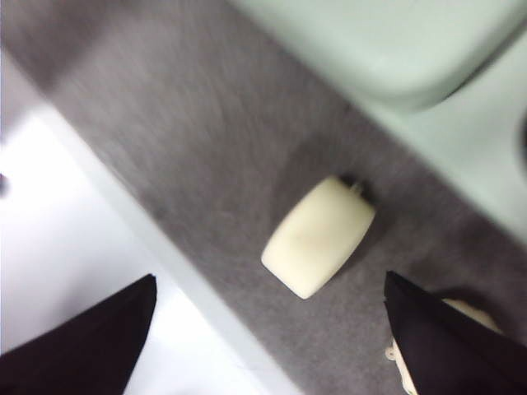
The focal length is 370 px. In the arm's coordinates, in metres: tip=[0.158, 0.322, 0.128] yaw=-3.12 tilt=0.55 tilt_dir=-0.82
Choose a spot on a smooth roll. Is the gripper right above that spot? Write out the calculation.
Smooth roll: at (319, 237)
Spot straight below the gripper: (317, 262)
Error right in the image ≈ 0.000 m
Error up in the image ≈ 0.012 m
Image right, in the arm's axes = (cos(yaw), sin(yaw)) = (cos(-3.12), sin(-3.12)) = (-1.000, -0.022)
Image up, in the arm's axes = (-sin(yaw), cos(yaw)) = (0.022, -1.000)
Move = error right × image right + error up × image up = 0.000 × (-1.000, -0.022) + 0.012 × (0.022, -1.000) = (0.000, -0.012) m
New position = tip + move = (0.158, 0.322) + (0.000, -0.012) = (0.158, 0.310) m
Length of the move = √(0.000² + (-0.012)²) = 0.012 m
Lined up (within 0.02 m)? 0.012 < 0.02, so yes
